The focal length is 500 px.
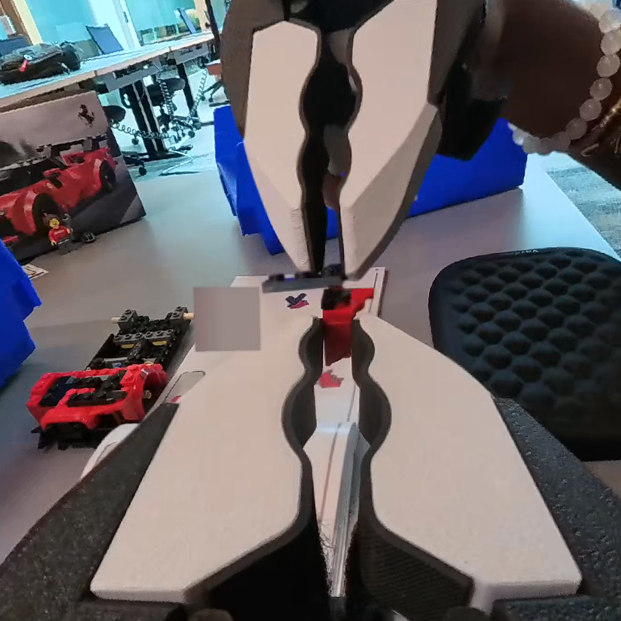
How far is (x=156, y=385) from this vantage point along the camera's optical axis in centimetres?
31.0

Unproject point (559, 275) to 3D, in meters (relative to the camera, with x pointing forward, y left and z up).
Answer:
(0.303, -0.156, 0.021)

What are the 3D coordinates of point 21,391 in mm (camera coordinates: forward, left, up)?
(345, 194, -57)

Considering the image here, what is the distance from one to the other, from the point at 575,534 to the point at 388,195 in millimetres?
108

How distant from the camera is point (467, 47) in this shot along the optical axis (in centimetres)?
15.6

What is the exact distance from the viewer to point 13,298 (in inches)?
14.16

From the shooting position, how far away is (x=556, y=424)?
0.20 metres

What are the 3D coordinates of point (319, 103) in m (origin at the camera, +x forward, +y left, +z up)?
(0.176, -0.004, 0.069)

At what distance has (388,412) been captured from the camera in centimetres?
9.1

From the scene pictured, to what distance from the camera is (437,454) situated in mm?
80

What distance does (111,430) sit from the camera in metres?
0.27

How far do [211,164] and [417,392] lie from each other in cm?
396.3

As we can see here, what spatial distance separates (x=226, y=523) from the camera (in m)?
0.07

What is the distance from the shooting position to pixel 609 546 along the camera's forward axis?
0.06 m
